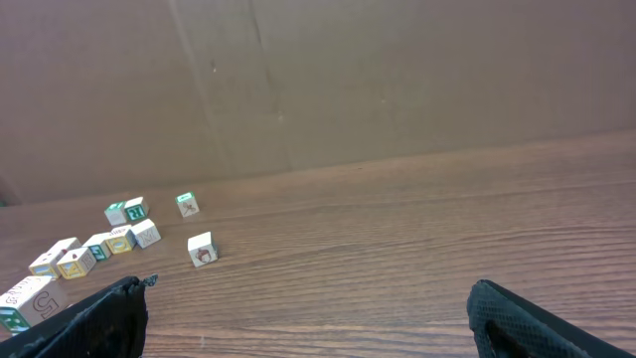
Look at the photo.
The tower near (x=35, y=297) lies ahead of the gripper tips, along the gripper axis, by 18.8 centimeters.
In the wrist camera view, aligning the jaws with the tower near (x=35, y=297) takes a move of 30.6 centimeters to the left and 19.2 centimeters down.
